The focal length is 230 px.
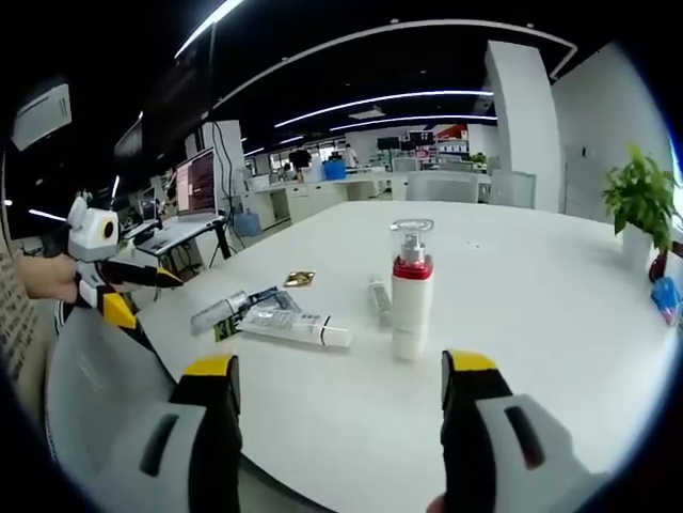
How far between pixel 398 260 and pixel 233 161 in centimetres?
503.2

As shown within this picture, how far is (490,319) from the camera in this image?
27.4 centimetres

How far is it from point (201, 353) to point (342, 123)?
618.4 cm

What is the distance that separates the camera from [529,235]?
514mm

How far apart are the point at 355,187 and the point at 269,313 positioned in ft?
9.895

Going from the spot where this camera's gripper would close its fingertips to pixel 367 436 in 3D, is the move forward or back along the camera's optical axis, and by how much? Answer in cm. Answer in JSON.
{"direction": "forward", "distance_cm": 3.5}

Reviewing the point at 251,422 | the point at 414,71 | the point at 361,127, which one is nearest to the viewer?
the point at 251,422

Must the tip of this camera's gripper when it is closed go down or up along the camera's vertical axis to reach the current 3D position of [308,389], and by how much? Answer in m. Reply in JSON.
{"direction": "down", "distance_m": 0.099}

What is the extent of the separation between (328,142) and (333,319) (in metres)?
5.988

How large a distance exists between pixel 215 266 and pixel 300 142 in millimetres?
5687

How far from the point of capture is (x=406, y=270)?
201 millimetres

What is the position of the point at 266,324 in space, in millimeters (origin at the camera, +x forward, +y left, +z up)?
(315, 110, -103)

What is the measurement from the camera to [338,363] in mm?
259

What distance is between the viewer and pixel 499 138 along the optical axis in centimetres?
197.5

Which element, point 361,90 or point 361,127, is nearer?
point 361,90

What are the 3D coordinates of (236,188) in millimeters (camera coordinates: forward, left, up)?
(3766, 1927, 1262)

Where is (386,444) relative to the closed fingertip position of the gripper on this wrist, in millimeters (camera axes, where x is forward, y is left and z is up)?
(23, -33, -120)

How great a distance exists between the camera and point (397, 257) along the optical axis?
0.213 meters

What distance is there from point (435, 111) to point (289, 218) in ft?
14.859

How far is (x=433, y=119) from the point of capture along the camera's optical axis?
4.652 m

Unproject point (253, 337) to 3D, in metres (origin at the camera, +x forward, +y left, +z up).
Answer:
(0.322, 0.136, -0.129)

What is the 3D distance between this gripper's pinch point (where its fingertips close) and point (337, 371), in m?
0.148

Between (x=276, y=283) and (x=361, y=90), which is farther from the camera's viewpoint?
(x=361, y=90)

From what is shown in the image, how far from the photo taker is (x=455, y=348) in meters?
0.244

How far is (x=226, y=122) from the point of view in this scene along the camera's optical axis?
3891mm

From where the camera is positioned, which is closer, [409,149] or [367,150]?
[409,149]

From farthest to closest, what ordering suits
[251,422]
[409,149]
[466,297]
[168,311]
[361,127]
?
[361,127]
[409,149]
[168,311]
[466,297]
[251,422]
